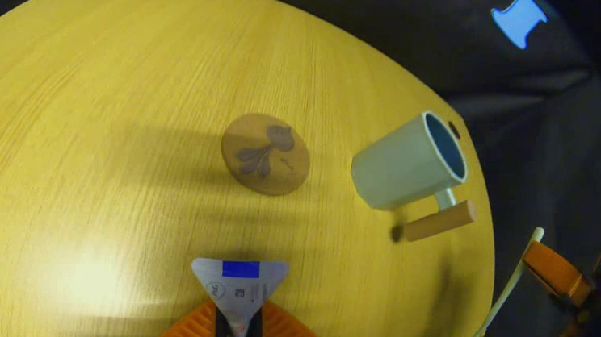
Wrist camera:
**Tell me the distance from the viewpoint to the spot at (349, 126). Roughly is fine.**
That's 31 cm.

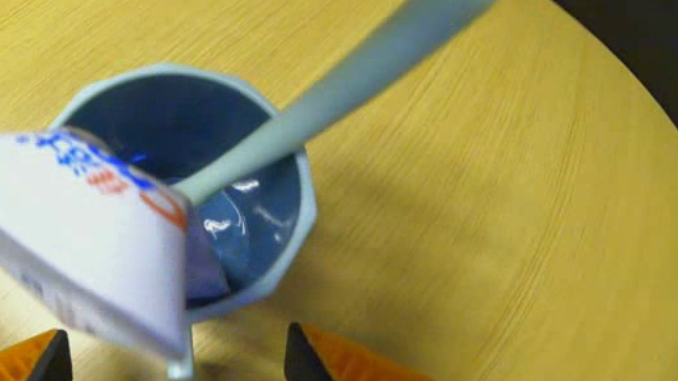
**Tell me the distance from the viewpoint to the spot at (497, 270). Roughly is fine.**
That's 24 cm.

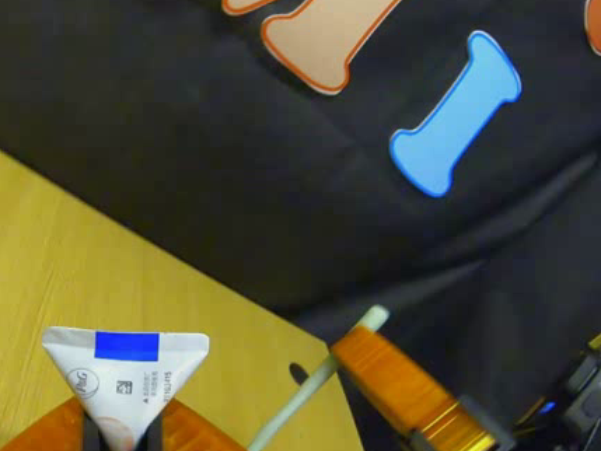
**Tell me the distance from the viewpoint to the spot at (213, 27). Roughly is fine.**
That's 46 cm.

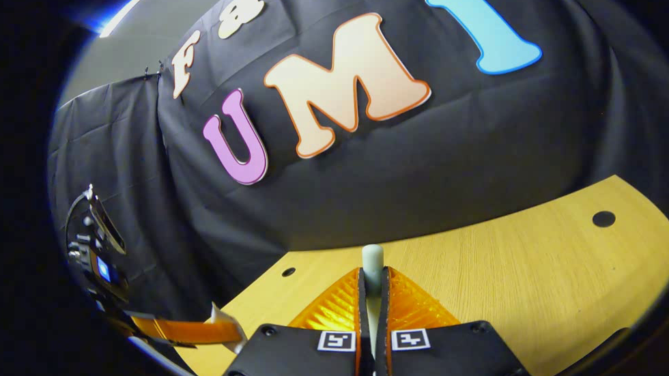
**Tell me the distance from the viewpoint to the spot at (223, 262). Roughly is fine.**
That's 99 cm.

